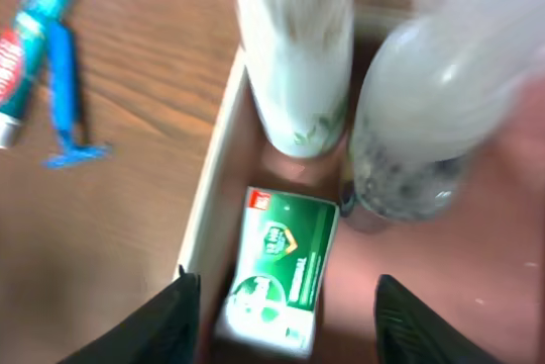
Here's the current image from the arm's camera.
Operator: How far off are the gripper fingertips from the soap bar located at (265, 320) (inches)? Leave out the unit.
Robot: 3.7
